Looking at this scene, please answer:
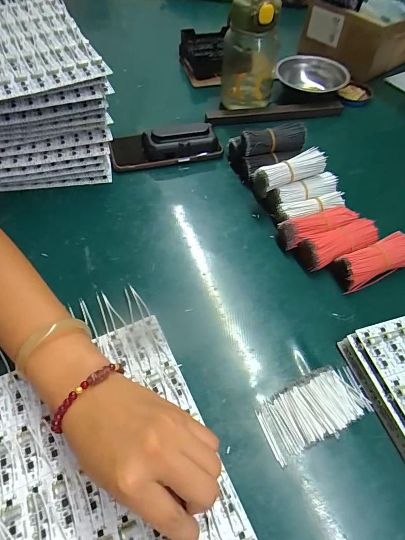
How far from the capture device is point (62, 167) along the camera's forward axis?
1.410 ft

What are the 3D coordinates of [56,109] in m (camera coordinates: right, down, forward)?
(-0.177, -0.194, 0.395)

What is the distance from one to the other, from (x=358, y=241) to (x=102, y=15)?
1.03 metres

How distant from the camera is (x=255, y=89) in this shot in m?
0.56

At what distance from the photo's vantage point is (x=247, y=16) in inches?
18.16

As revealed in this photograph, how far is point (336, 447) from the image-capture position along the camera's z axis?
0.898 feet

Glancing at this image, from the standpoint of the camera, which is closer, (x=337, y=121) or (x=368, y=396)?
(x=368, y=396)

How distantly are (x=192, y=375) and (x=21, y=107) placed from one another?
0.36m

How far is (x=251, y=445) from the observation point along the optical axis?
27.4 centimetres

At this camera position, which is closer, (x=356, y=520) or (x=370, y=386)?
(x=356, y=520)

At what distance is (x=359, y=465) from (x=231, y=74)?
0.60 meters

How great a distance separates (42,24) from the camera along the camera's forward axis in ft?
1.44

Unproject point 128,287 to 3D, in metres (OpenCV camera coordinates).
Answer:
(-0.080, 0.019, 0.351)

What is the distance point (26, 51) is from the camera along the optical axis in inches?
15.97

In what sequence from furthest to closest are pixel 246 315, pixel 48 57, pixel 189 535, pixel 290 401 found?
1. pixel 48 57
2. pixel 246 315
3. pixel 290 401
4. pixel 189 535

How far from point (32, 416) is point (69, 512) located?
8.0cm

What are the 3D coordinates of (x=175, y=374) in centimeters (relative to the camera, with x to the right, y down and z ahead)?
(-2.5, 9.6, 30.0)

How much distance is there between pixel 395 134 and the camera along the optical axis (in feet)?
1.88

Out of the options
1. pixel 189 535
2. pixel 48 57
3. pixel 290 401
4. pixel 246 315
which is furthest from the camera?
pixel 48 57

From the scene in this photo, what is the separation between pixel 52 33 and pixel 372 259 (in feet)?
1.62

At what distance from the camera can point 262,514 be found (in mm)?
246

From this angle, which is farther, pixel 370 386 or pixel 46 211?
pixel 46 211

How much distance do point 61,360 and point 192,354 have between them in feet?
0.40
